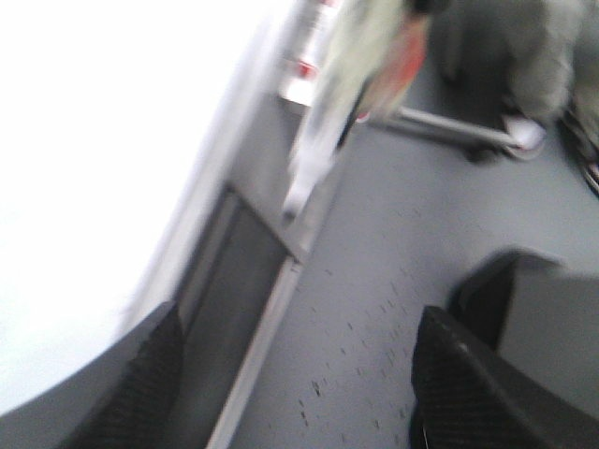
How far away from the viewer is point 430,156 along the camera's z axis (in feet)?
3.82

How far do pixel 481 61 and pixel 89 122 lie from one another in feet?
3.78

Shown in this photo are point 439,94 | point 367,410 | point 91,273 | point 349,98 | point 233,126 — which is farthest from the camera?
point 439,94

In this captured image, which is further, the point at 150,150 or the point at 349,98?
the point at 150,150

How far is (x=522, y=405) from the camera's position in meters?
0.07

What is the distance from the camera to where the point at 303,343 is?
1.07 m

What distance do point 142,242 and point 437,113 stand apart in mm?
1030

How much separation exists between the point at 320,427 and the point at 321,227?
0.45m

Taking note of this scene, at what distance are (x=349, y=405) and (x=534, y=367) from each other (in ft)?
1.51

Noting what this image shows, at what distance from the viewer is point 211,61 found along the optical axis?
0.29 m

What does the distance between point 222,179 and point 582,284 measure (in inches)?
21.84

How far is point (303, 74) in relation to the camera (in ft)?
1.54

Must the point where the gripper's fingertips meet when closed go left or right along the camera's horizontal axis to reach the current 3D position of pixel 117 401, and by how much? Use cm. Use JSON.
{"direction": "left", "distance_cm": 2.9}

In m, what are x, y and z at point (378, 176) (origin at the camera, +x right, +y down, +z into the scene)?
(0.200, -0.075, 1.173)

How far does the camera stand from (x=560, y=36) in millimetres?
761

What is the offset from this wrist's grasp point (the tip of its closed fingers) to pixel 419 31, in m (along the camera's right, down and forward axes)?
(0.035, -0.084, 0.018)

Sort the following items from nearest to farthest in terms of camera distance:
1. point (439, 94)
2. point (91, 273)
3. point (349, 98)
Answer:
point (349, 98) → point (91, 273) → point (439, 94)

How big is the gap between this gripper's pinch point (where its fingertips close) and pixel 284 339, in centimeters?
100.9

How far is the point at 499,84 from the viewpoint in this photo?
3.823 feet

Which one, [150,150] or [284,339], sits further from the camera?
[284,339]

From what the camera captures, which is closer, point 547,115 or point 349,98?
point 349,98

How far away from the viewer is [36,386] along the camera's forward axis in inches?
9.45

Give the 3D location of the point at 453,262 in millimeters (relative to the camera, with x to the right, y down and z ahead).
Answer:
(355, 131, 1073)

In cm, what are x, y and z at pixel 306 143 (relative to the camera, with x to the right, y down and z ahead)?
(0.2, -2.0, 14.5)

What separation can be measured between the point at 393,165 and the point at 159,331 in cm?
112.1

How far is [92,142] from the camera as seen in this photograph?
24.6 centimetres

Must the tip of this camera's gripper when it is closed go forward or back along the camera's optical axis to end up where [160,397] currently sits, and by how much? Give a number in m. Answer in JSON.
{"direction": "back", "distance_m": 0.018}
